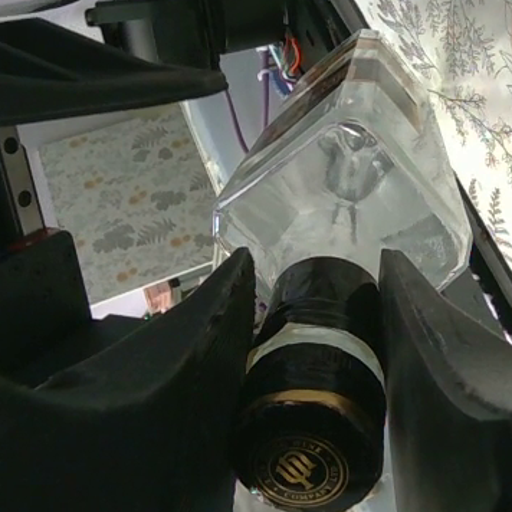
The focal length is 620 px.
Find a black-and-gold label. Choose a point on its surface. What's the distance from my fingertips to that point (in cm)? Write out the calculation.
Where the fingertips would meet: pixel (320, 257), depth ≈ 14.9 cm
Black-and-gold label: pixel (298, 462), depth ≈ 10.5 cm
Forward = object depth - fingertip depth = 10.5 - 14.9 = -4.4 cm
Right of the fingertips ≈ -0.3 cm
Down from the fingertips ≈ 2.9 cm
Total distance = √(forward² + right² + down²) = √((-4.4)² + (-0.3)² + 2.9²) = 5.3 cm
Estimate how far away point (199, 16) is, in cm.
46.2
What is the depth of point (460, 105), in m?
0.35
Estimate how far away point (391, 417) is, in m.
0.12
